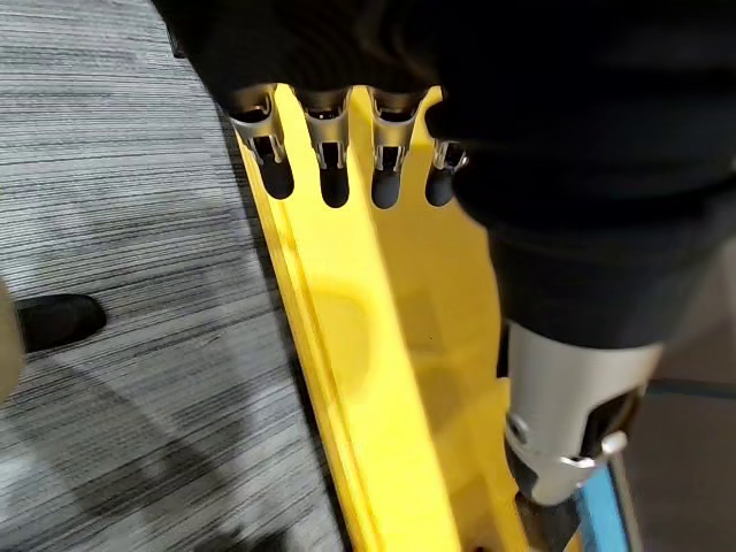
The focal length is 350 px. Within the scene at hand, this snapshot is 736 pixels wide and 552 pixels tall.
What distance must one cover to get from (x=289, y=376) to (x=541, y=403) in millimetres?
571

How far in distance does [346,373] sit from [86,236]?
0.40 metres

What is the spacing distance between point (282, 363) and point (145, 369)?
0.19 metres

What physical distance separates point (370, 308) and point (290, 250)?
13.0 centimetres

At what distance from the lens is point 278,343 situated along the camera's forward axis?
1.949 feet

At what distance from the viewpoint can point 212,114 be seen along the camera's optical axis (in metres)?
0.57

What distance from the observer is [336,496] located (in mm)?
609

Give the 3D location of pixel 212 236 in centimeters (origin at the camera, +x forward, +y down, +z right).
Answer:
(55.6, -7.9, -26.7)

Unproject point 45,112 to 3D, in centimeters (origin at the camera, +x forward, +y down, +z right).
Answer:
(45.0, -22.7, -43.7)

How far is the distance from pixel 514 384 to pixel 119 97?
0.66 metres

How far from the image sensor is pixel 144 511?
460 mm

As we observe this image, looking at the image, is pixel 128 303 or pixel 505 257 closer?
pixel 505 257

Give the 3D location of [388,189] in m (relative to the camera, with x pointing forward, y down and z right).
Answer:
(0.169, -0.047, 0.004)

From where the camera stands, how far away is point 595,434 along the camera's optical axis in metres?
0.07

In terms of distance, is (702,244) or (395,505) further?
(395,505)

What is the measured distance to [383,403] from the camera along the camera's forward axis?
1.503 feet

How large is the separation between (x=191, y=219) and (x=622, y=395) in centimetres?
60.0

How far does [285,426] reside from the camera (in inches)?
22.77

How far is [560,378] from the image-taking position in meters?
0.07

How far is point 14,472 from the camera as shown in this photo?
400mm

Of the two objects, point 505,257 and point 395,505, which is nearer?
point 505,257
